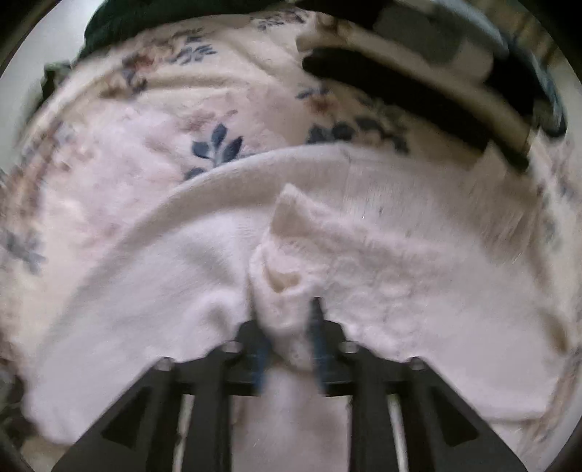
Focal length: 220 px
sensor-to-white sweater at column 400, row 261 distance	11.5 centimetres
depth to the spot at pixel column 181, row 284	11.7 centimetres
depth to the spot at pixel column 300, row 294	10.4 centimetres
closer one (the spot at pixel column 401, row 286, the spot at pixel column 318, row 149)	the spot at pixel column 401, row 286
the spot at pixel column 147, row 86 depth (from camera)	17.9 centimetres
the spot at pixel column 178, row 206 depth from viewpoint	12.7 centimetres
